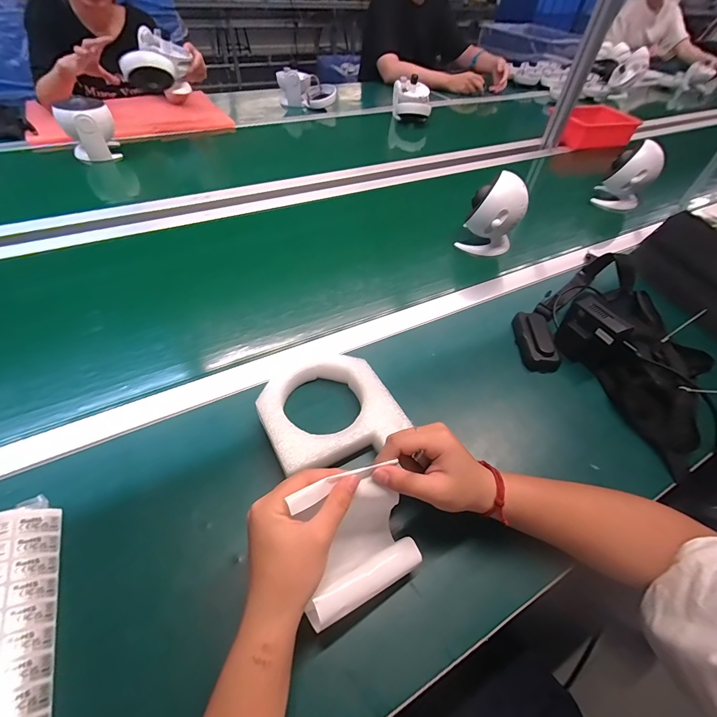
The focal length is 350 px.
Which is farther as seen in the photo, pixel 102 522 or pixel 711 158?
pixel 711 158

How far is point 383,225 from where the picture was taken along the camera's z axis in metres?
1.052

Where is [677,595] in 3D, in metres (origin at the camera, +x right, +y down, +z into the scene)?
(0.259, 0.193, 0.286)

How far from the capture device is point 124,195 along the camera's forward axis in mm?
933

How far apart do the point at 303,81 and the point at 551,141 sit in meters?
0.841

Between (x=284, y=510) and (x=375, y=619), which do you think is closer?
(x=284, y=510)

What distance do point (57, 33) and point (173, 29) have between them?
3.384 feet

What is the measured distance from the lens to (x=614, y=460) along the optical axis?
42.9 centimetres

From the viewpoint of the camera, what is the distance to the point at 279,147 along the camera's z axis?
1.267 meters

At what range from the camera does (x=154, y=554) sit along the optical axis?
337mm

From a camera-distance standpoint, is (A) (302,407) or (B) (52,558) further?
(A) (302,407)

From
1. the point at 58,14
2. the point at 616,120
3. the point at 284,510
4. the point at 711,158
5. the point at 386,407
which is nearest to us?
the point at 284,510

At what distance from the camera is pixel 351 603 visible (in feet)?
0.928

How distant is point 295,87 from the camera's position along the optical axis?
3.911ft

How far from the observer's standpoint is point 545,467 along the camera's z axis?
16.72 inches

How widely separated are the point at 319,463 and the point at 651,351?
455 millimetres

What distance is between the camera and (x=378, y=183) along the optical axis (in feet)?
3.274

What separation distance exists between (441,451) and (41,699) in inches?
14.11

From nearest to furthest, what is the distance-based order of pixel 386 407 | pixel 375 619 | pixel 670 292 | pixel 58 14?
pixel 375 619 → pixel 386 407 → pixel 670 292 → pixel 58 14

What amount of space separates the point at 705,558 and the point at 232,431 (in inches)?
17.70

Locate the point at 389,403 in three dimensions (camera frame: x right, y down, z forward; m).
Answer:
(0.036, 0.053, 0.413)

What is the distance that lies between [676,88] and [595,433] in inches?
93.75

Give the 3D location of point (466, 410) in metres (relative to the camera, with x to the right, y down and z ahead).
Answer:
(0.144, 0.070, 0.469)
